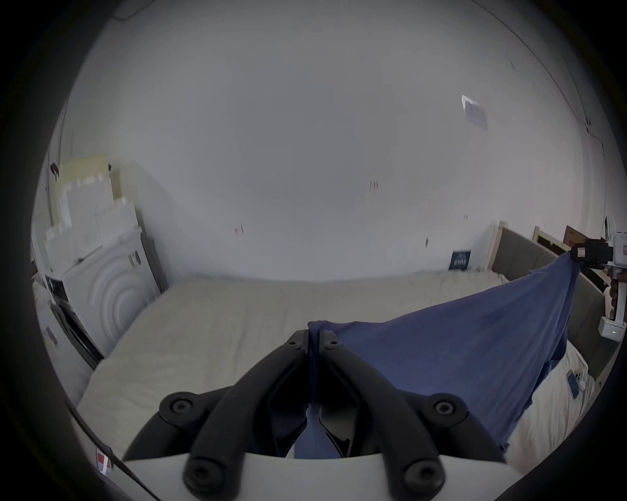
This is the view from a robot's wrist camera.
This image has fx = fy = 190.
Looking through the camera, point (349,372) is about 6.6 centimetres away.
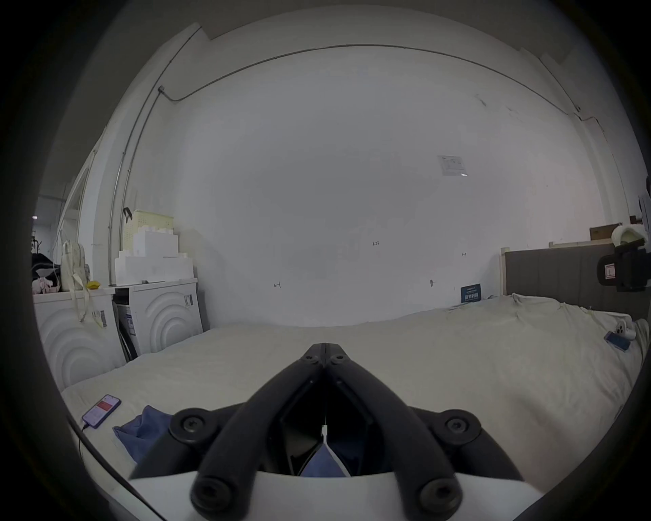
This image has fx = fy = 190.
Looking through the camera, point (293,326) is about 119.4 centimetres away.
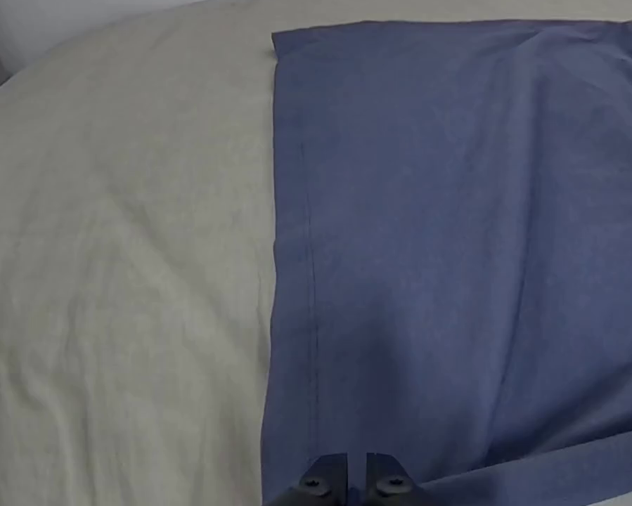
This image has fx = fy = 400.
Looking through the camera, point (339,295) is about 17.7 centimetres away.
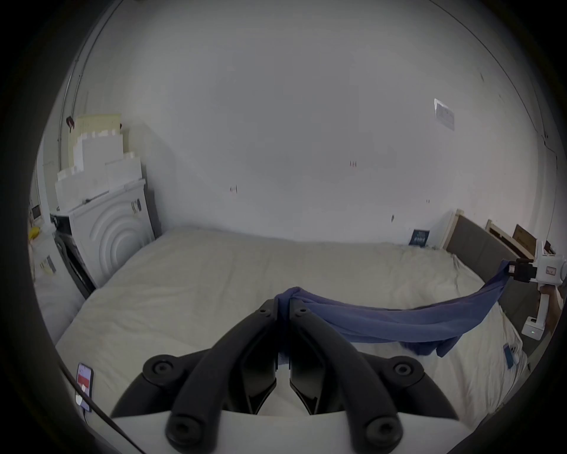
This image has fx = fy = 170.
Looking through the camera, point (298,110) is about 71.5 centimetres away.
